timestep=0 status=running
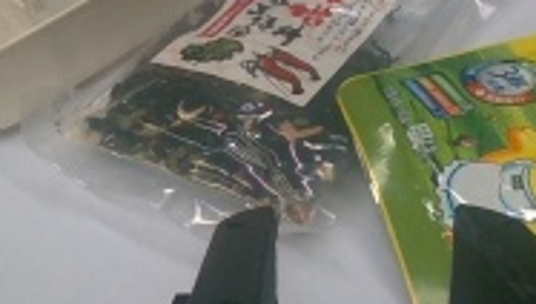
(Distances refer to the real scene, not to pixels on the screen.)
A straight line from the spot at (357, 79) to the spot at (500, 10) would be 13cm long.
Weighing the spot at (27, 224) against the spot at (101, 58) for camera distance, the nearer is the spot at (27, 224).
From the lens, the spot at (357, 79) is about 32cm away.
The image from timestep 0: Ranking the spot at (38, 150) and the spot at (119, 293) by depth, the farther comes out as the spot at (38, 150).
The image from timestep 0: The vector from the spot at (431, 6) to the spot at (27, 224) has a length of 26cm.
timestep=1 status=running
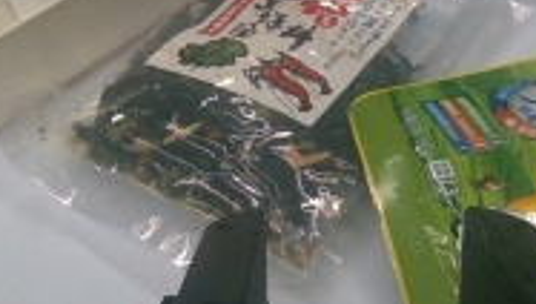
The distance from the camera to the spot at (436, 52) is 31cm.
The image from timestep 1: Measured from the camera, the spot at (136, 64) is 33cm away.
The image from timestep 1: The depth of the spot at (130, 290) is 27cm.
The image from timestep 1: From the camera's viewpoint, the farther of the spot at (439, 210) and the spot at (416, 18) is the spot at (416, 18).
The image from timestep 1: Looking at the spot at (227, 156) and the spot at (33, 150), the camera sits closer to the spot at (227, 156).
